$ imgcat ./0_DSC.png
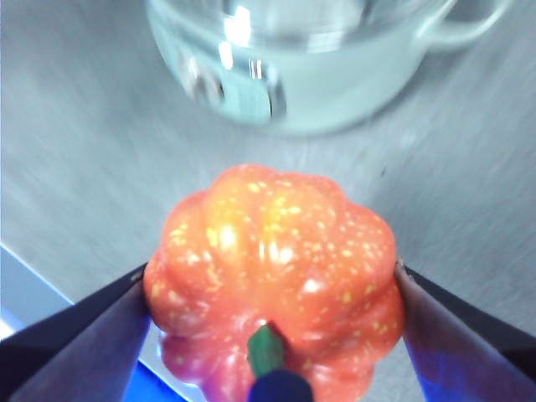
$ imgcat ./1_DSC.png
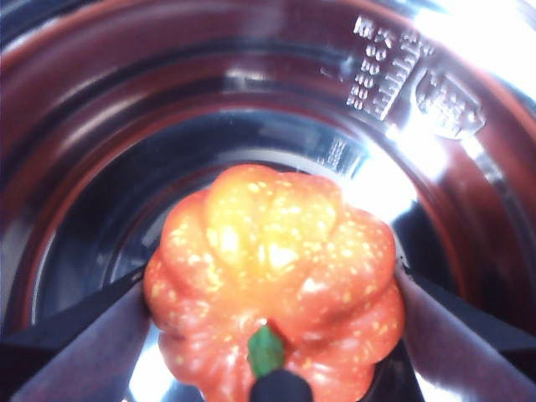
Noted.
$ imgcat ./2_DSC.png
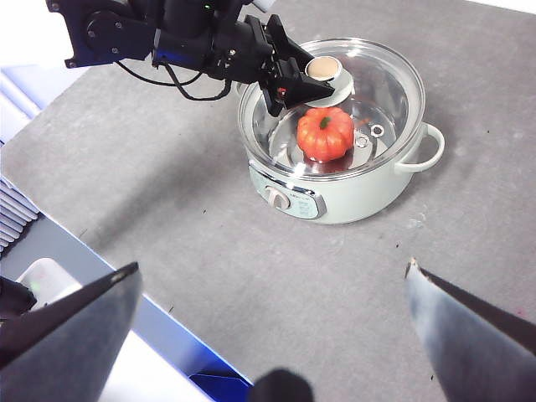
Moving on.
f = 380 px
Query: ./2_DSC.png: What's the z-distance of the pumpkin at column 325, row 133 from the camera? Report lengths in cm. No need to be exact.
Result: 50
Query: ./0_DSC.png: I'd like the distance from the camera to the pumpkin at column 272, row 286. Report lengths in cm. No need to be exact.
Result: 10
